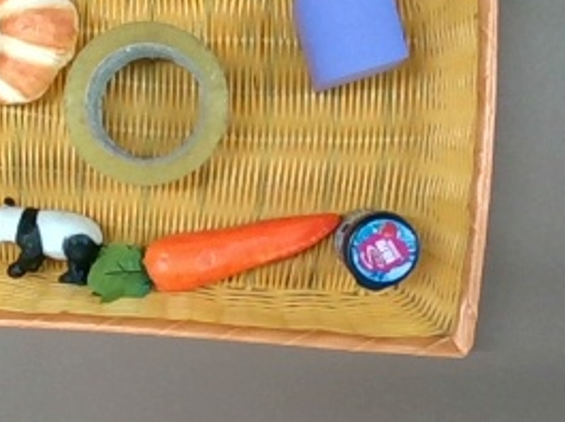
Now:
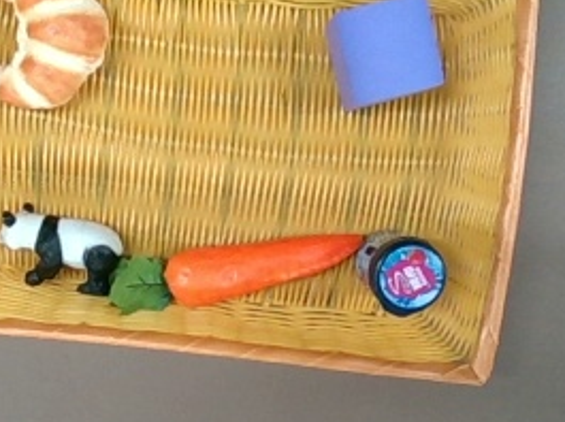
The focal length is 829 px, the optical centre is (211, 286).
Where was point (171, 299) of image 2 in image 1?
[152, 286]
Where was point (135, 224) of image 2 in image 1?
[114, 214]
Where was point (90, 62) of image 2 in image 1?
[61, 55]
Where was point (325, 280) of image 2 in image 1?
[305, 261]
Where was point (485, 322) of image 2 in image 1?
[463, 296]
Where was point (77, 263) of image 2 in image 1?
[58, 253]
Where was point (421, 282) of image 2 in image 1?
[393, 255]
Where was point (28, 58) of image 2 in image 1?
[0, 54]
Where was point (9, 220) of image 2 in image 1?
out of view
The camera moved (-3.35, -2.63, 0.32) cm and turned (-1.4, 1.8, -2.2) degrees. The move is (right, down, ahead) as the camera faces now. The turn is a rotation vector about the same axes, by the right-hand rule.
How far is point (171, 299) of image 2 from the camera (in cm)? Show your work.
Same point in image 1: (152, 286)
Lens distortion: small
With the camera's turn undone = (152, 286) rotated by (1.4, -1.8, 2.2) degrees = (126, 263)
Disparity in x = 126 - 171 = -45 px
Pixels from centre = 126 - 211 = -85 px
Depth = (focal length * move right - pixels from centre * move ahead) / disparity = (829 * (-3.35) - (-85) * 0.32) / (-45) = (-2777.15 - (-27.2)) / (-45) = -2749.95 / (-45) = 61.1 cm
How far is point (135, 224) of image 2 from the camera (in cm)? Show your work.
Same point in image 1: (114, 214)
Lens distortion: small
With the camera's turn undone = (114, 214) rotated by (1.4, -1.8, 2.2) degrees = (90, 189)
Disparity in x = 90 - 135 = -45 px
Pixels from centre = 90 - 211 = -121 px
Depth = (focal length * move right - pixels from centre * move ahead) / disparity = (829 * (-3.35) - (-121) * 0.32) / (-45) = (-2777.15 - (-38.72)) / (-45) = -2738.43 / (-45) = 60.9 cm
